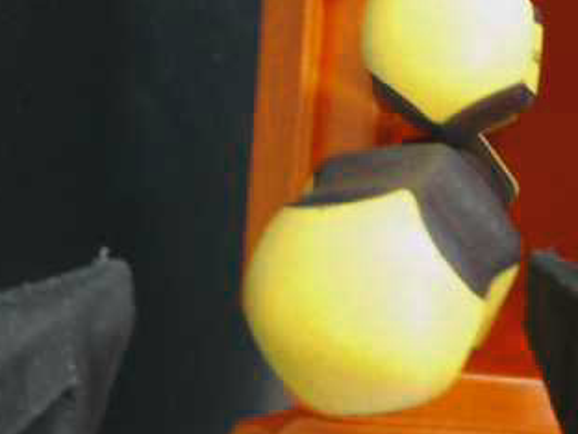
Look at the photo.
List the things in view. Two yellow and black objects, an orange-red surface with raised edges, a dark area and two gripper fingers.
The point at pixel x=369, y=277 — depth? Looking through the camera, the point at pixel x=369, y=277 is about 131mm away.
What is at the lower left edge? A dark gripper finger
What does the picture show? A close view of two rounded yellow objects with black parts against an orange-red surface, with dark gripper fingers at the sides.
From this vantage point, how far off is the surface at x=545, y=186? The distance from the camera to the surface at x=545, y=186 is 347mm.
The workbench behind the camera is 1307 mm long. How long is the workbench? 1307 mm
